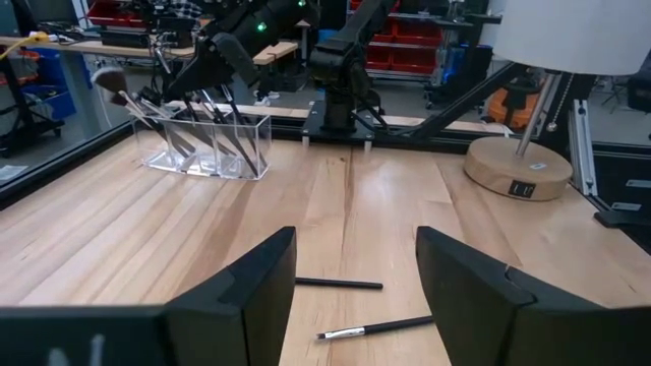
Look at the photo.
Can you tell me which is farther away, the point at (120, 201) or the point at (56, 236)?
the point at (120, 201)
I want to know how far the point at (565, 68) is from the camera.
~34.7cm
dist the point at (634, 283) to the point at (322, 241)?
~30.6cm
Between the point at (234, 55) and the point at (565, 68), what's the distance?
~35.3cm
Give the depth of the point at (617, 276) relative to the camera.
~32.4cm
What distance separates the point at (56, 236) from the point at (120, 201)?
~7.5cm
